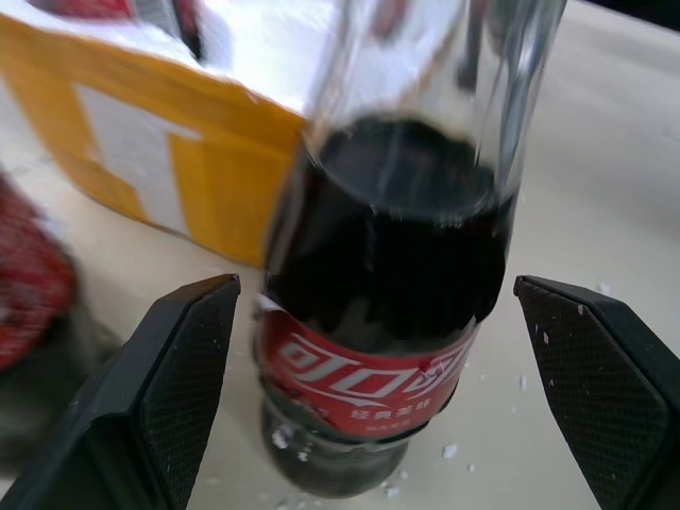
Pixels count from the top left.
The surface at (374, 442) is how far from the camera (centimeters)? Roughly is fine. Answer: approx. 10 centimeters
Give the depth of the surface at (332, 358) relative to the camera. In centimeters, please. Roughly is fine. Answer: approx. 8 centimeters
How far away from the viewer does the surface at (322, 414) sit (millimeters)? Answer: approx. 97 millimeters
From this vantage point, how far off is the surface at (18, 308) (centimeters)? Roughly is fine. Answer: approx. 10 centimeters
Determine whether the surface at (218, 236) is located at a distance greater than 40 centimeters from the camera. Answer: nope
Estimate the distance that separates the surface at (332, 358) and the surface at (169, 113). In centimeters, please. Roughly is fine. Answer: approx. 11 centimeters
